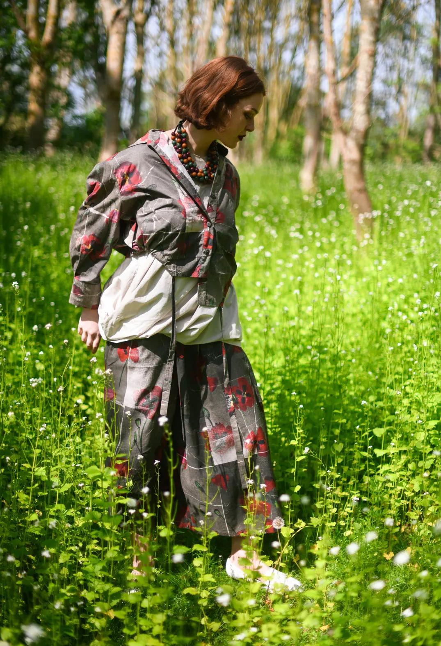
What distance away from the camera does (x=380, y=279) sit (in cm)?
529

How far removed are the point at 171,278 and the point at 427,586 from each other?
1.53m

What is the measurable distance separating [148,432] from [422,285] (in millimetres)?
3044

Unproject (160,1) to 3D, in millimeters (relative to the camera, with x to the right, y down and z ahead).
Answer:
(-2584, -13796, 24312)

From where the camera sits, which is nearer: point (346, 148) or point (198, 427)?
point (198, 427)

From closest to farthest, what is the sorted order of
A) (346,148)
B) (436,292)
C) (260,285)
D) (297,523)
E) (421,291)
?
1. (297,523)
2. (436,292)
3. (421,291)
4. (260,285)
5. (346,148)

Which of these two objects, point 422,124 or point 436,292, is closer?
point 436,292

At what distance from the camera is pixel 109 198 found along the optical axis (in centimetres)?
236

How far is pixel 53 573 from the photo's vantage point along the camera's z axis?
2020 millimetres

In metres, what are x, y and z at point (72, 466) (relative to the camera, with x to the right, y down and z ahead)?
(-0.64, 0.62, 2.45)

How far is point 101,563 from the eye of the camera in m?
1.96

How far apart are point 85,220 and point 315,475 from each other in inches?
74.4

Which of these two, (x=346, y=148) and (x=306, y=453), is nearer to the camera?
(x=306, y=453)

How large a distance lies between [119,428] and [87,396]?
1.51 m

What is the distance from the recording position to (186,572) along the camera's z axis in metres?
2.55

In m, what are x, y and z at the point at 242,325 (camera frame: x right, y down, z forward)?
(0.20, 0.02, 5.16)

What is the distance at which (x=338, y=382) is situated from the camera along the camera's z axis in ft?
12.1

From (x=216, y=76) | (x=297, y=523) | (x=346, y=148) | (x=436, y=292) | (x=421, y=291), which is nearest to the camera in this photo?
(x=216, y=76)

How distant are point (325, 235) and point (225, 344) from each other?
5.47 metres

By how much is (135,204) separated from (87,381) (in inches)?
78.8

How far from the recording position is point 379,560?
2.53 meters

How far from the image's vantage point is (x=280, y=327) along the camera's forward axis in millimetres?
4617

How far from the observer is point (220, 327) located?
2529 millimetres
